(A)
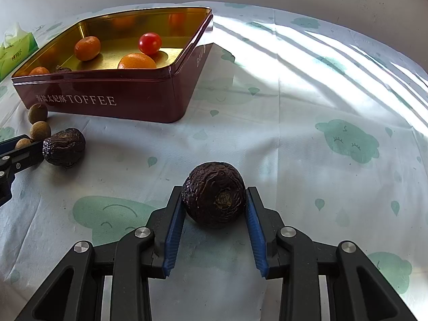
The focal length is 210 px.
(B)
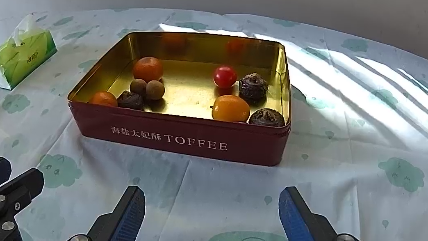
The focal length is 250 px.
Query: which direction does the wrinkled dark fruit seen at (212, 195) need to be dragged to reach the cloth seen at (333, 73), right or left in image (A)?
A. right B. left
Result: A
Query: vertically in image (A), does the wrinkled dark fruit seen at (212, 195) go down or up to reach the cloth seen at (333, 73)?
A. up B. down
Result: A
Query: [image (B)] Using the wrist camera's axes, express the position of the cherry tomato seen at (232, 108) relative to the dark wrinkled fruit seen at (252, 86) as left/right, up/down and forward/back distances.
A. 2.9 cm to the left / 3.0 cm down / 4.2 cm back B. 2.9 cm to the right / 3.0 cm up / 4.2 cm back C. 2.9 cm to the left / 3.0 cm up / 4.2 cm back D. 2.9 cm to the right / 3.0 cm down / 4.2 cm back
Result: A
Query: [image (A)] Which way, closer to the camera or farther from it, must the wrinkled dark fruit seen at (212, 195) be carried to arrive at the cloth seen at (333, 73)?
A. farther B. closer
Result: A
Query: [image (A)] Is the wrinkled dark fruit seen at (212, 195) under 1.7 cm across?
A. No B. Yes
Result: A
